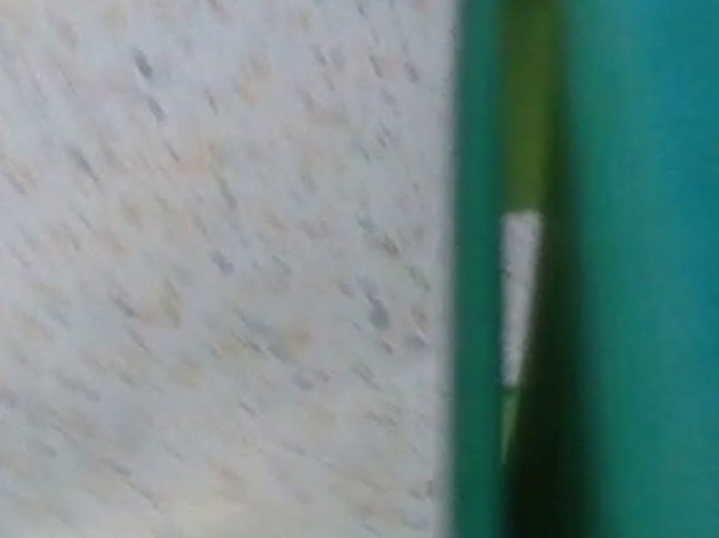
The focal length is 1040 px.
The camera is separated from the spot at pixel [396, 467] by 8.6 in.
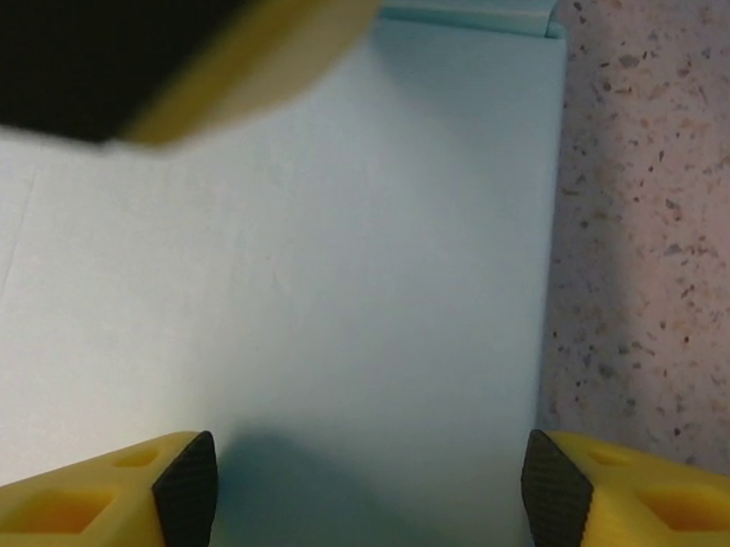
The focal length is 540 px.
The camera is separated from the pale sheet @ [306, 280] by 4.4 in.
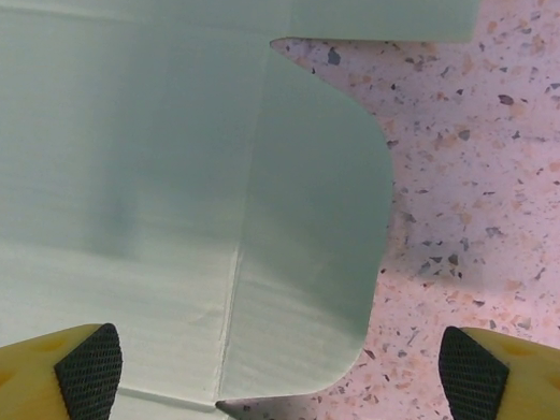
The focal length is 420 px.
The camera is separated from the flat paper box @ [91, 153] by 4.7 in.
